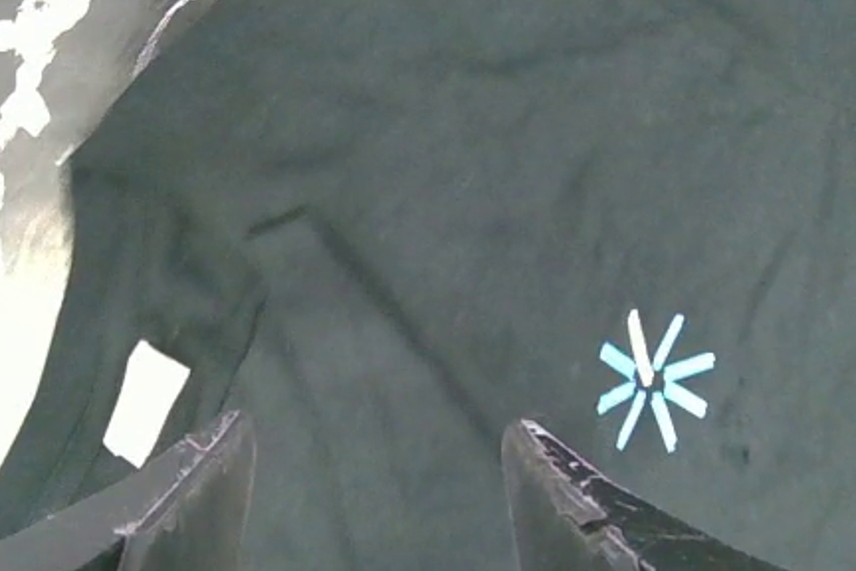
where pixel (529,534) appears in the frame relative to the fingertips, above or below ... below
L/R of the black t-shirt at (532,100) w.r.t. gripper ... right
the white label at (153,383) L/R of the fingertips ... left
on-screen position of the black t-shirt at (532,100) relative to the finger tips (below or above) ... above
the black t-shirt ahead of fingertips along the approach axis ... 16.4 centimetres
